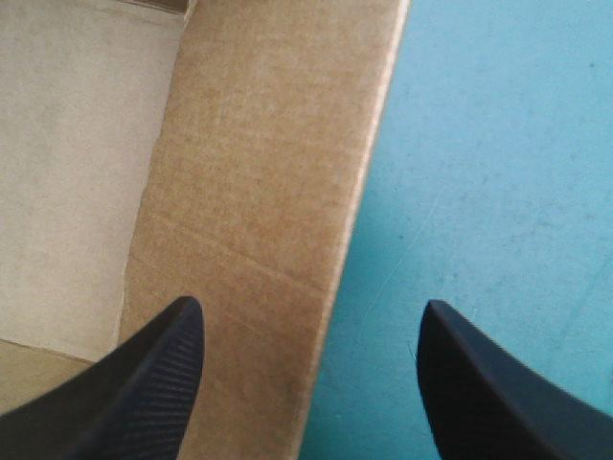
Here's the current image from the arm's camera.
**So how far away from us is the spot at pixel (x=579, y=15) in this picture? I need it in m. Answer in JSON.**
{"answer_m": 0.222}

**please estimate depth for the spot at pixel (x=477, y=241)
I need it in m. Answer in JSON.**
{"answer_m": 0.227}

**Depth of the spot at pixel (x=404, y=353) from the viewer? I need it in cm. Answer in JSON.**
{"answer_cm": 23.1}

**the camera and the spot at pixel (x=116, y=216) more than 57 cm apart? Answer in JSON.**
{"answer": false}

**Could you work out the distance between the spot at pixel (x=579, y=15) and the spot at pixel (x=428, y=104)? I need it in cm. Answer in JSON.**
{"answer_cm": 8.0}

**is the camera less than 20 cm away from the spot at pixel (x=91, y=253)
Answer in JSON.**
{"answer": false}

